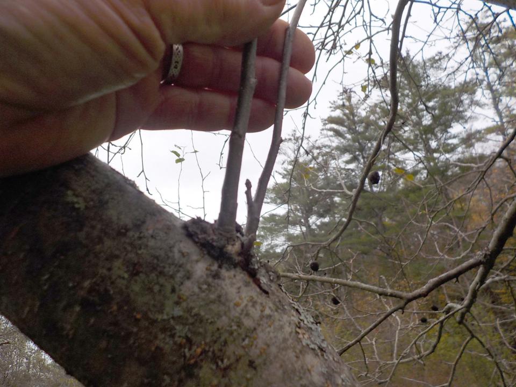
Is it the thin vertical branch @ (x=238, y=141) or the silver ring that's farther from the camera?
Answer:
The silver ring.
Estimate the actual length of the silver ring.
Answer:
22 mm.
